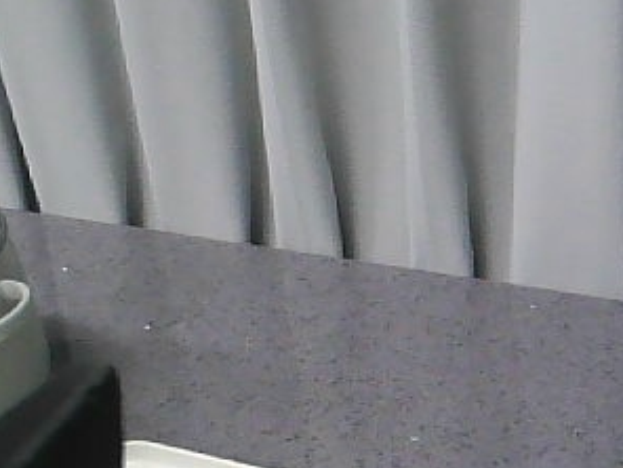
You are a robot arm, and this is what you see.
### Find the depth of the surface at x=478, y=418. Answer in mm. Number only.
670

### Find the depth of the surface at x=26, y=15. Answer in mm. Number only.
937

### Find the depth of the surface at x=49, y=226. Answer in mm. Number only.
1011

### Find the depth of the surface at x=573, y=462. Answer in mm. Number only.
620

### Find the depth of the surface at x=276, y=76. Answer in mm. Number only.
826

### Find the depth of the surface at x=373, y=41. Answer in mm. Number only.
794

